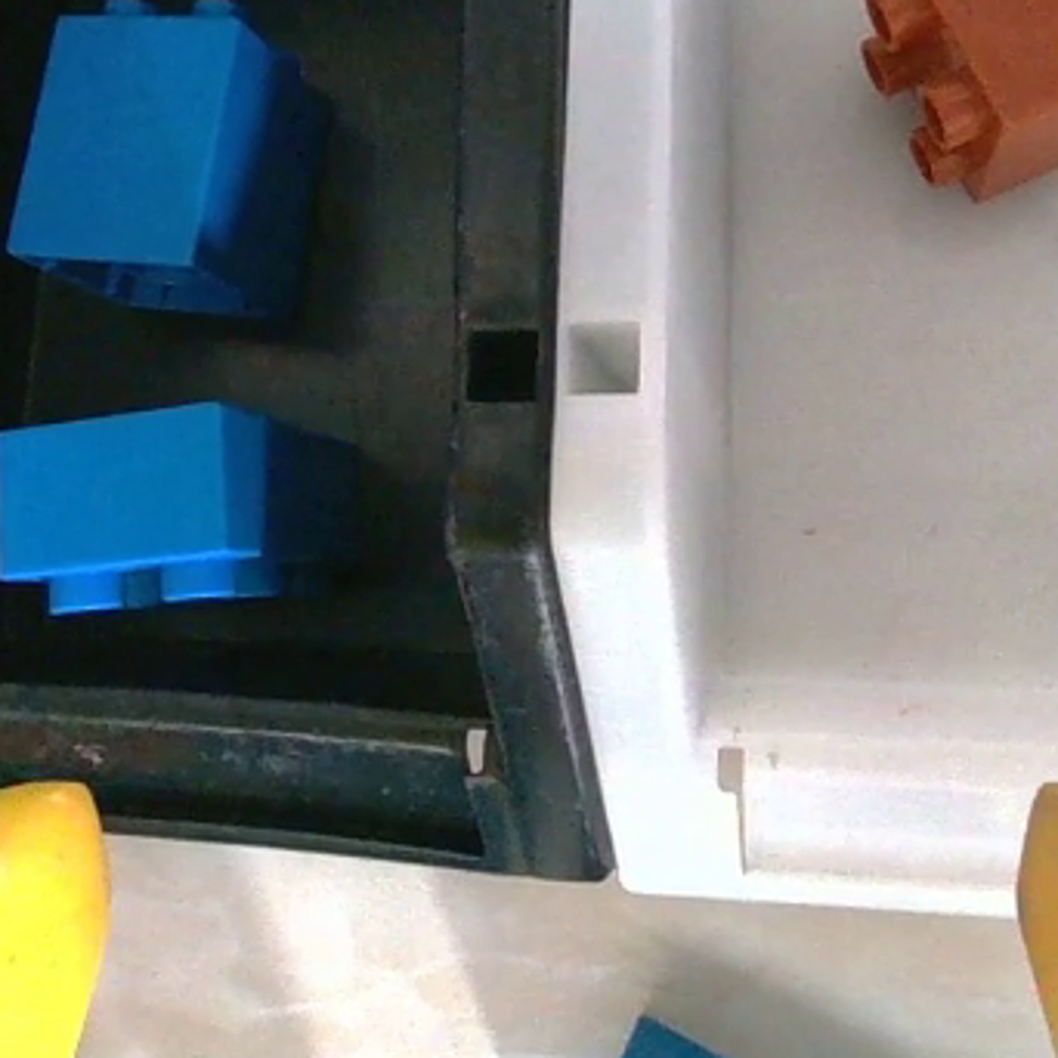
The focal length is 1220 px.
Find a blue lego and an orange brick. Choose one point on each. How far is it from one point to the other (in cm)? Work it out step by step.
Blue lego: pixel (174, 150), depth ≈ 17.6 cm
Orange brick: pixel (1013, 51), depth ≈ 15.3 cm
Offset in the image plane ≈ 11.3 cm
Depth offset = 17.6 − 15.3 = 2.3 cm
Distance = √(offset in the image plane² + depth offset²) = √(11.3² + 2.3²) = 11.5 cm
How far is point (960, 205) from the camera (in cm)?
18.3
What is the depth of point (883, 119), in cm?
18.8
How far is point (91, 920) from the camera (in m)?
0.091
